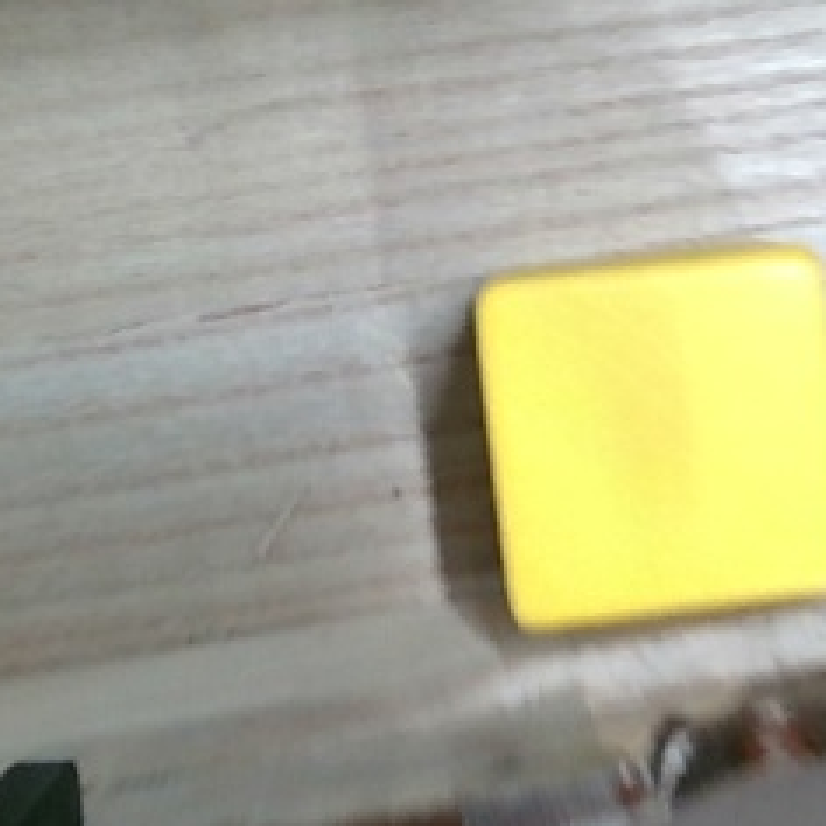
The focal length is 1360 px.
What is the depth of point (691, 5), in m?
0.233
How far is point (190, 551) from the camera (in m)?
0.235
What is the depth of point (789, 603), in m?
0.210
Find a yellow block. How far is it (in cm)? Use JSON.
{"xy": [656, 386], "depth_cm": 19.9}
